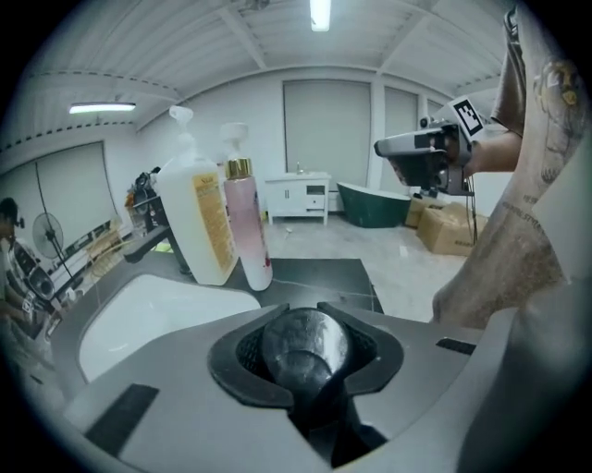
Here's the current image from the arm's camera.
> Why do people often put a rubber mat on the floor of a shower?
It helps keep them from slipping on the wet surface.
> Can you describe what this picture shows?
A fisheye view from a gripper shows two pump bottles beside a white sink, with a tattooed arm and another handheld device on the right and a bathtub, cabinet and cardboard boxes behind.
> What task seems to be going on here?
Handling toiletry bottles beside a sink
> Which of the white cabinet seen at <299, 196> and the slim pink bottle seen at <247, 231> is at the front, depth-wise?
slim pink bottle
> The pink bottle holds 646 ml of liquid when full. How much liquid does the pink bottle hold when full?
646 ml
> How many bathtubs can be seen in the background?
One
